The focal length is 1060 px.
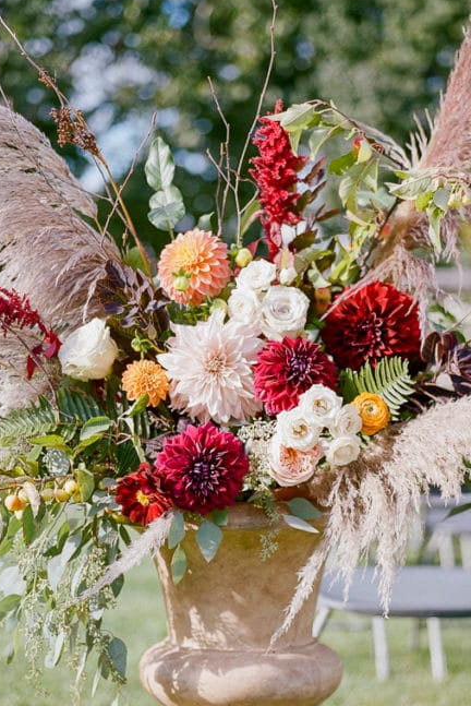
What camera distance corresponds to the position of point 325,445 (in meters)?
1.92

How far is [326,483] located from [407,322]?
35 cm

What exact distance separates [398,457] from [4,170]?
0.94 metres

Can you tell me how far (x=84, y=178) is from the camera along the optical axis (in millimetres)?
16692

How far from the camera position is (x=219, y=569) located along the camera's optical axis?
2096 millimetres

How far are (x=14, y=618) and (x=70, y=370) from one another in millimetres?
513

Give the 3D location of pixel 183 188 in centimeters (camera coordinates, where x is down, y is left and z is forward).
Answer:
(-260, 82, 1694)

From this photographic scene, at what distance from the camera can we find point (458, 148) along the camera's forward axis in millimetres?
2102

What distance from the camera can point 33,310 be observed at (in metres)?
2.08

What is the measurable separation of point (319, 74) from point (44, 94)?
5.03 meters

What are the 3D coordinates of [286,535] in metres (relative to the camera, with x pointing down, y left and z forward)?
(0.36, -0.10, 2.09)

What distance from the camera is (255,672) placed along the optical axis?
6.79 ft

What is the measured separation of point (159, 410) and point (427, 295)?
2.06 ft

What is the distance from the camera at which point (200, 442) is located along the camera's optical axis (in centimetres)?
191

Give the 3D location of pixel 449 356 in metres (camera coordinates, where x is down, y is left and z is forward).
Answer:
(0.01, -0.42, 2.07)

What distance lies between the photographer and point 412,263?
2.17m

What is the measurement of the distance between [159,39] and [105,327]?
15.9 metres

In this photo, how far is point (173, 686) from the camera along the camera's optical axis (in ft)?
6.97
